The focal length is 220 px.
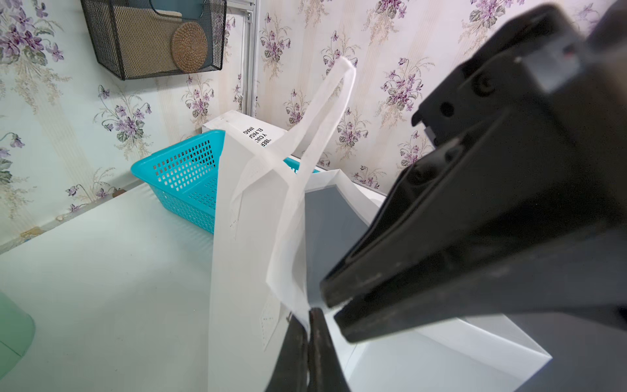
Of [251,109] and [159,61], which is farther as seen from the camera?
[251,109]

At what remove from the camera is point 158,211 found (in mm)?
495

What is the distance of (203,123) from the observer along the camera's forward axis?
2.398 feet

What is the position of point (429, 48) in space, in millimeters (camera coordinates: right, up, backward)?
(332, 375, -607)

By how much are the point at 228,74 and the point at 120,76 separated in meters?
0.410

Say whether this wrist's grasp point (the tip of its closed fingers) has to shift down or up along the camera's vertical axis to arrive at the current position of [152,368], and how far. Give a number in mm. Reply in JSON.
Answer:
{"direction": "down", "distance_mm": 173}

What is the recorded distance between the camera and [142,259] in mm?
407

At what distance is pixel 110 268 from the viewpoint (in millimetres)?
384

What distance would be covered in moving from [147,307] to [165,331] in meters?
0.051

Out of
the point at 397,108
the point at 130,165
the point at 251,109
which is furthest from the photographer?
the point at 251,109

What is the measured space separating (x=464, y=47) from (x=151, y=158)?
0.807 meters

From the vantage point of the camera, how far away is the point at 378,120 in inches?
29.19

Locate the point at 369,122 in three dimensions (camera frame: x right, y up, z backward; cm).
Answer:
(20.6, 22.8, -75.4)

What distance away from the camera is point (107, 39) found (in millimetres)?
364

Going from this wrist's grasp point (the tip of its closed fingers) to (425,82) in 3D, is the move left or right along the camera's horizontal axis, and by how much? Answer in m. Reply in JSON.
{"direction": "right", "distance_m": 0.341}

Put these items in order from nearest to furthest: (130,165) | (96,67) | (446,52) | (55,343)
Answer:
(55,343), (96,67), (130,165), (446,52)

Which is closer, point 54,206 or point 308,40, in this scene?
point 54,206

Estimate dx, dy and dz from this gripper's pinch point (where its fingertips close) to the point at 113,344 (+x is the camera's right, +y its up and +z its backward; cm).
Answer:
(-27.7, -14.9, -21.3)

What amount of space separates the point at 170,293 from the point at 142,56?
0.410 meters

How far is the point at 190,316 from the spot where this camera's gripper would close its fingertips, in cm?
35.0

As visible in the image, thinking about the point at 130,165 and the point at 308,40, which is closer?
the point at 130,165

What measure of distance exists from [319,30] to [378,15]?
176mm

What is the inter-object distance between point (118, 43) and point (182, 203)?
0.886 ft

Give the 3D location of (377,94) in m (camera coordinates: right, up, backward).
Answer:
(0.218, 0.297, -0.708)

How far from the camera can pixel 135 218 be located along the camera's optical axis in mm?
469

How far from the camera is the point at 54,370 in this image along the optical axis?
278 millimetres

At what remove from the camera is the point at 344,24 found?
2.148 ft
